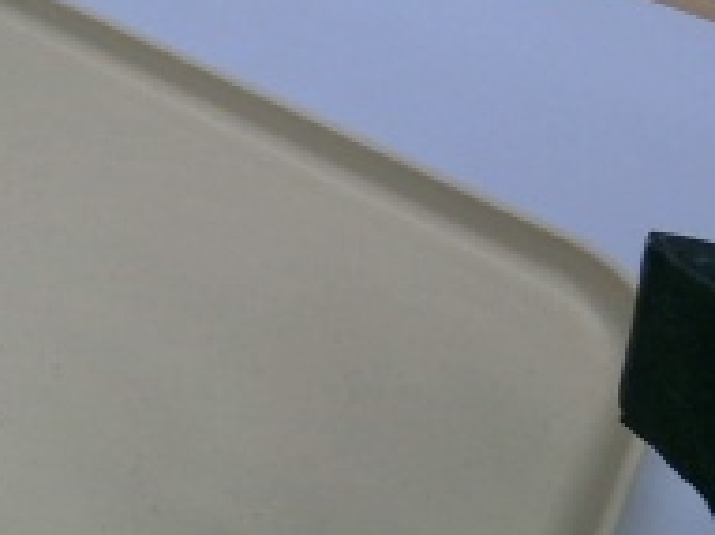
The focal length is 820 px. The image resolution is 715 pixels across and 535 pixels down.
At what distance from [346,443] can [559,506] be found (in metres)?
0.045

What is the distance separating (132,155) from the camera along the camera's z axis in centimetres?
23.2

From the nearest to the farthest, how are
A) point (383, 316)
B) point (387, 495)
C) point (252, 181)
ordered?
point (387, 495)
point (383, 316)
point (252, 181)

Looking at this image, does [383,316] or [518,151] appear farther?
[518,151]

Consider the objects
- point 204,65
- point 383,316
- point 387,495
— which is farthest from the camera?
point 204,65

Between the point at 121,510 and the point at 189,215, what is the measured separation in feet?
0.291

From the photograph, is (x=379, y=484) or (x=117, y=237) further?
(x=117, y=237)

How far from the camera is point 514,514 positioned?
6.85 inches

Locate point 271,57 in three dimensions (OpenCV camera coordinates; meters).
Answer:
(-0.032, -0.076, 0.291)

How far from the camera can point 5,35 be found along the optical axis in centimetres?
26.5

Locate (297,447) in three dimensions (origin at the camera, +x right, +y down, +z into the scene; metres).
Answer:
(-0.013, 0.038, 0.174)

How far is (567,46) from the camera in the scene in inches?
13.33

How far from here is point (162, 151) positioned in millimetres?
237

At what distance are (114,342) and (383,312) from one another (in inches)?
2.63

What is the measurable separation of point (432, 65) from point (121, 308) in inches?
6.61

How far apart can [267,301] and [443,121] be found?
11.0cm

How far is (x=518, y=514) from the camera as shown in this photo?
174mm

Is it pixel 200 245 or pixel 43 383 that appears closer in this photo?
pixel 43 383

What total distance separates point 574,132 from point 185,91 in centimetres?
13.4

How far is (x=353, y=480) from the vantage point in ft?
0.562

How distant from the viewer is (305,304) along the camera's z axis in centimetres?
20.4

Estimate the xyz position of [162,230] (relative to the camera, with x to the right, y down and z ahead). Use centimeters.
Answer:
(-5.2, -1.0, 21.3)

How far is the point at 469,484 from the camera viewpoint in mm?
176
